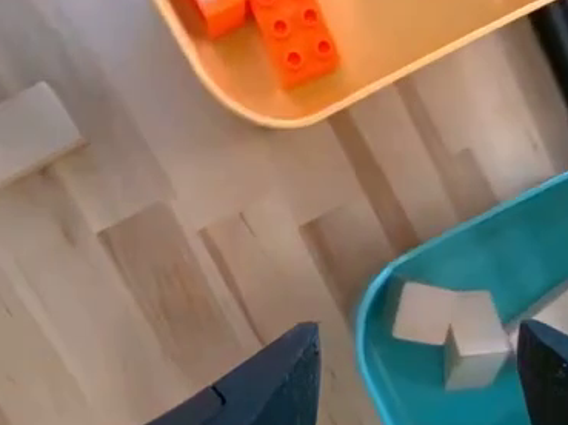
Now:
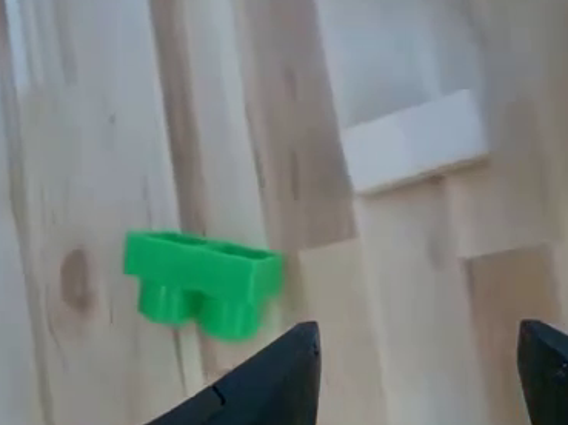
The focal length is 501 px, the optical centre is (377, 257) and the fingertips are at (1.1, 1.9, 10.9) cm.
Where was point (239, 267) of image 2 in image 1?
out of view
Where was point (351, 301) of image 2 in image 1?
[0, 299]
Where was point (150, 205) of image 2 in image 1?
out of view
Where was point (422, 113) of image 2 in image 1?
[2, 113]
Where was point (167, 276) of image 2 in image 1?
out of view
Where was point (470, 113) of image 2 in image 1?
[53, 104]
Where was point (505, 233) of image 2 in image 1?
[126, 201]
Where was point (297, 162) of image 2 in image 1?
out of view
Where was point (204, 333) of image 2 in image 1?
out of view
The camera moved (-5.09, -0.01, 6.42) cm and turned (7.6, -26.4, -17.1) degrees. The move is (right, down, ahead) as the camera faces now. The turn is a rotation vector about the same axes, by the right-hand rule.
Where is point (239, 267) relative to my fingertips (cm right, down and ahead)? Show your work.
Same point in image 1: out of view, so can't triangulate
Estimated depth ≈ 20.8 cm
Right of the camera = (x - centre x) * depth / focal length = (239 - 377) * 20.8 / 501 = -5.7 cm
Down from the camera = (y - centre y) * depth / focal length = (267 - 257) * 20.8 / 501 = 0.4 cm
From the fingertips = (right, down, depth) - fingertips = (-5.7, 0.4, 20.8) - (1.1, 1.9, 10.9) = (-6.8, -1.5, 9.9) cm
Between the fingers? no
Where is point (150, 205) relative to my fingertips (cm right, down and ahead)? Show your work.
Same point in image 1: out of view, so can't triangulate
Estimated depth ≈ 25.8 cm
Right of the camera = (x - centre x) * depth / focal length = (150 - 377) * 25.8 / 501 = -11.7 cm
Down from the camera = (y - centre y) * depth / focal length = (205 - 257) * 25.8 / 501 = -2.7 cm
From the fingertips = (right, down, depth) - fingertips = (-11.7, -2.7, 25.8) - (1.1, 1.9, 10.9) = (-12.8, -4.6, 14.9) cm
Between the fingers? no
